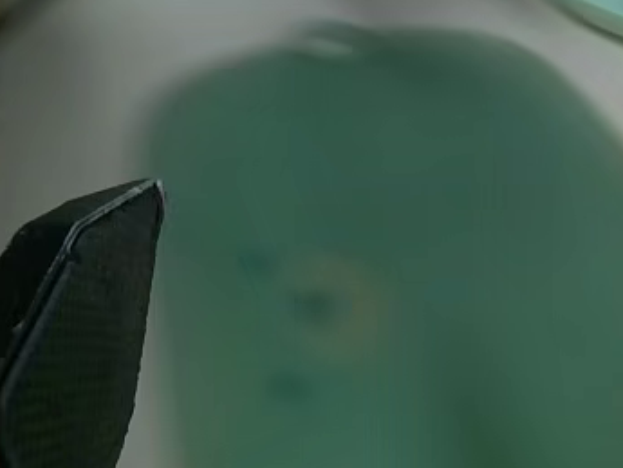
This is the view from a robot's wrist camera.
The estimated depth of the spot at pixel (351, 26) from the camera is 14.7 inches.
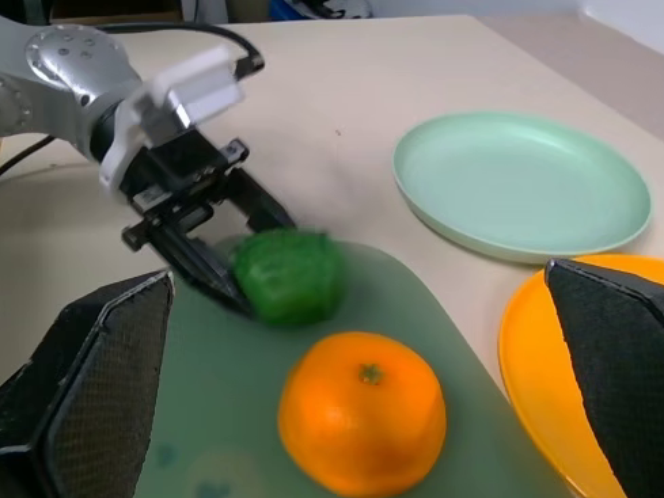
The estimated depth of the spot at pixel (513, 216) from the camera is 16.2 inches.
